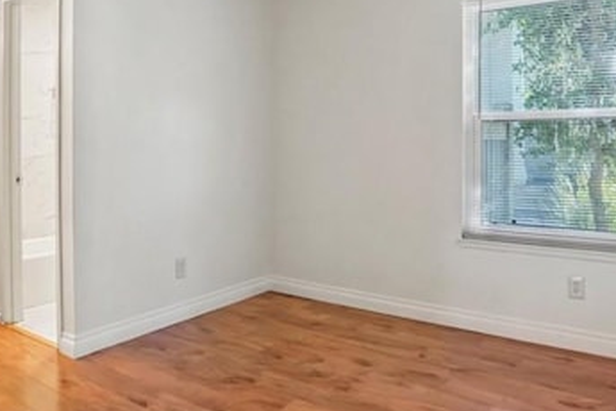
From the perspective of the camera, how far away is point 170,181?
3641mm

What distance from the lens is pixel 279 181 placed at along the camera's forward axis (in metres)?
4.48

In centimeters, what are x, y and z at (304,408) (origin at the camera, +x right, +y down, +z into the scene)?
(-2, 89, 260)

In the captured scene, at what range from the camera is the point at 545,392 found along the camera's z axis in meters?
2.79

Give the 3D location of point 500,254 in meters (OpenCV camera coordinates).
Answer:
(1.16, 0.29, 3.49)

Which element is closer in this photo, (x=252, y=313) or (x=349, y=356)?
(x=349, y=356)

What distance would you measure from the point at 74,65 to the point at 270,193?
1.91m

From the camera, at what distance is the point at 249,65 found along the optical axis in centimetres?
420

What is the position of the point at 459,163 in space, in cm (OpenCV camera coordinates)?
(95, -27, 359)

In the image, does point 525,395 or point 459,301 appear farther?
point 459,301

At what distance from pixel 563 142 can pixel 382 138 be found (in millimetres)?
1130

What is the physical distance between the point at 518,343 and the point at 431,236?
80 cm

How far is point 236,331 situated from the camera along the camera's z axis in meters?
3.59

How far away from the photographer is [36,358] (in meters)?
3.09

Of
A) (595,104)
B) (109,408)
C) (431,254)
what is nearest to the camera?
(109,408)

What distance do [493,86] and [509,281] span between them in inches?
46.4

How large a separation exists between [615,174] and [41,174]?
4.53 m

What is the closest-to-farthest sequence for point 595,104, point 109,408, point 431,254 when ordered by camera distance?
point 109,408
point 595,104
point 431,254

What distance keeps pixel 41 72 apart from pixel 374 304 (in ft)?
11.7

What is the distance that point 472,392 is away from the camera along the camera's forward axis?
278 centimetres

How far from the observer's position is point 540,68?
3292mm

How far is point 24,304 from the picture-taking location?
3.85 m

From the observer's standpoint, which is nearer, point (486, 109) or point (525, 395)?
point (525, 395)
